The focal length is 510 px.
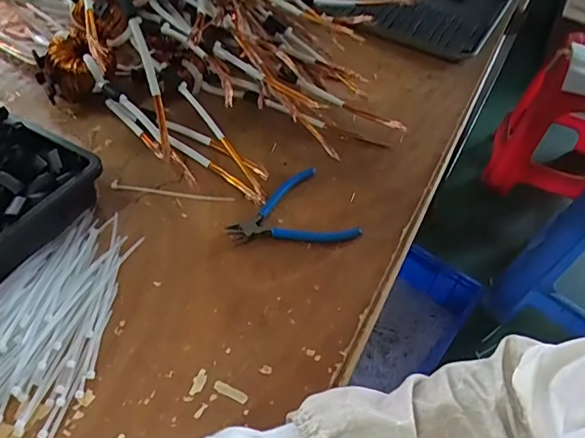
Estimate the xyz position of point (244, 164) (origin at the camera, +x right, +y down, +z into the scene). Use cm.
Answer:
(-6.0, -6.8, 63.7)

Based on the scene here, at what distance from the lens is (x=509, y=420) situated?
14.70 inches

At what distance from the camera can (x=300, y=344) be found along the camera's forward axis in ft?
1.640

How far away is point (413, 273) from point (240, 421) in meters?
0.959

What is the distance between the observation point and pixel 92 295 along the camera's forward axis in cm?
50.6

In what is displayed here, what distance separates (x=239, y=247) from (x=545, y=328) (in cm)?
110.1

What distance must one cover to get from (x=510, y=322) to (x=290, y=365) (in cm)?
106.8

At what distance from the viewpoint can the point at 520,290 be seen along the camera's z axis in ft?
4.366

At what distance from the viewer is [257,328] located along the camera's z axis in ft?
1.666

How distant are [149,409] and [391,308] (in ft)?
3.217

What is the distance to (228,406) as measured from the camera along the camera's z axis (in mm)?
455

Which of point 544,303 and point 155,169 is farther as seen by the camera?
point 544,303

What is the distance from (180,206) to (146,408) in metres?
0.236

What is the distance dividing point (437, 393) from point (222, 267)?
0.256 m

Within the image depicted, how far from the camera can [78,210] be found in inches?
22.53

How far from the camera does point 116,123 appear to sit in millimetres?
666

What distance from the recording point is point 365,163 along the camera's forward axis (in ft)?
2.235

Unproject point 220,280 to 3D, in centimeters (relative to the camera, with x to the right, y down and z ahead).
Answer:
(-7.6, 6.4, 53.5)

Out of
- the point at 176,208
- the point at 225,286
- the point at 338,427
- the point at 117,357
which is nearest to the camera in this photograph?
the point at 338,427

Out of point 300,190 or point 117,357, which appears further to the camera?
point 300,190

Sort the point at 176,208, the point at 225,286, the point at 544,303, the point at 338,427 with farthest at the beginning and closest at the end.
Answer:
1. the point at 544,303
2. the point at 176,208
3. the point at 225,286
4. the point at 338,427

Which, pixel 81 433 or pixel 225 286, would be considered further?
pixel 225 286

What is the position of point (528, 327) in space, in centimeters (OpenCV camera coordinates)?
(63.1, 29.0, 135.9)
